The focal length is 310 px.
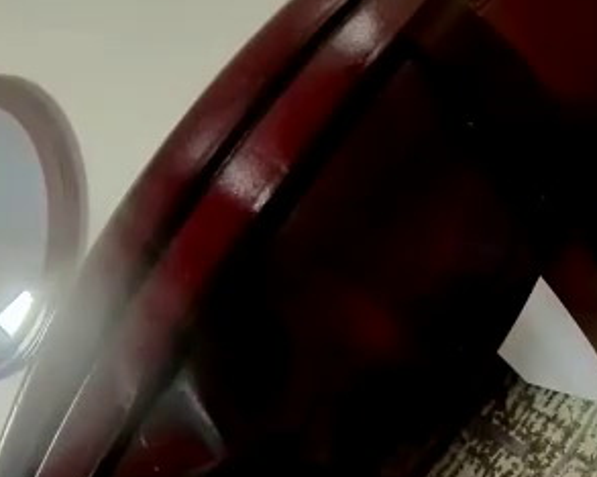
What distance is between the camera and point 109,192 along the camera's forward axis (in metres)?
0.58

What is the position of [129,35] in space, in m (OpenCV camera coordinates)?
(-0.365, -0.483, 0.606)

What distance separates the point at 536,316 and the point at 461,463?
455mm

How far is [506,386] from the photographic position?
2.183 ft

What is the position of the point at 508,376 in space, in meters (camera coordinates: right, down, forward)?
(0.563, 0.332, 0.682)

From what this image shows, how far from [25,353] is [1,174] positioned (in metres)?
0.43

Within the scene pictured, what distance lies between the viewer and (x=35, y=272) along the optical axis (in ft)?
1.77

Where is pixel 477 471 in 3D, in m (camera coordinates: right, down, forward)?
(0.443, 0.518, 0.544)

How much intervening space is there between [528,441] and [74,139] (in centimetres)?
119.5

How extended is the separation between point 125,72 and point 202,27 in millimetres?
196

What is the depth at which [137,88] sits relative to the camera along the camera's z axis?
1.975ft

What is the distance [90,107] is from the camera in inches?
23.03

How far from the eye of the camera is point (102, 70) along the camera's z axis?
593 mm

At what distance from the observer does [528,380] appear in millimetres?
604

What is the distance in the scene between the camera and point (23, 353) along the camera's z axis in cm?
51.3

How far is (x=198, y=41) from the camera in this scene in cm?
62.6
